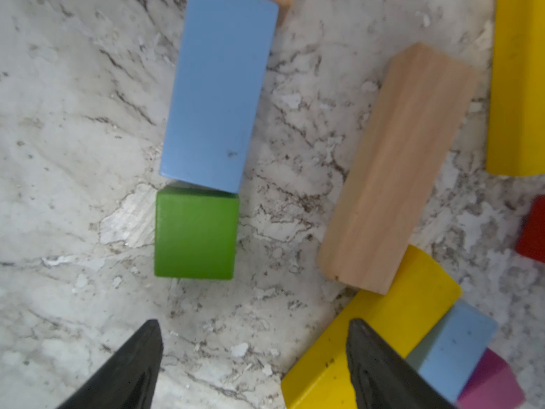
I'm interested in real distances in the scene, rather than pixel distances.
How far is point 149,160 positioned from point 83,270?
0.052 metres

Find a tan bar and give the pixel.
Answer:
(396,168)

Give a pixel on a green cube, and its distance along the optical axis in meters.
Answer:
(195, 233), 0.085 meters

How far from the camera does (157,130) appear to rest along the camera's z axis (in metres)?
0.089

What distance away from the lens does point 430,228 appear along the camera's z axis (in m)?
0.125

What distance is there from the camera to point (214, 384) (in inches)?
4.61

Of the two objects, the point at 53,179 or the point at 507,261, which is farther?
the point at 507,261

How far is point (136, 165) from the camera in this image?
0.090 m

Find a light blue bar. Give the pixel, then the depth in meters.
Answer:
(218, 88), 0.078 meters

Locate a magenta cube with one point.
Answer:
(491,386)

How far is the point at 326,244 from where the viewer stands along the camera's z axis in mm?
108

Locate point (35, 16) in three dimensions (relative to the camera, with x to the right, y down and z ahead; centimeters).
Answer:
(-8.3, -6.1, 7.3)

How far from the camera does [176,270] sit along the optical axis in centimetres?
8.6

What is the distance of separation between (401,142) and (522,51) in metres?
0.060

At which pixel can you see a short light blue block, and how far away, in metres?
[454, 338], 0.122 metres

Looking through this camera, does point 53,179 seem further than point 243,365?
No

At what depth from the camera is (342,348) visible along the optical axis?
0.110 m

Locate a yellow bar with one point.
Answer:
[385,331]

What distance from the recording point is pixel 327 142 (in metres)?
0.105

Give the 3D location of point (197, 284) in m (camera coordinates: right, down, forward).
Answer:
(-0.034, 0.034, 0.105)

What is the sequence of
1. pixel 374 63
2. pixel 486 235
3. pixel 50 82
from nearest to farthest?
1. pixel 50 82
2. pixel 374 63
3. pixel 486 235

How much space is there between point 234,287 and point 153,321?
3.6cm

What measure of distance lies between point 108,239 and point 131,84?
2.31 inches
